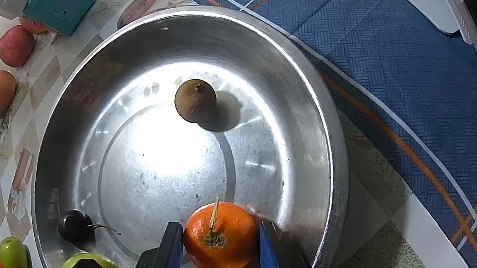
The z-distance from the camera to the kiwi is fourteen centimetres.
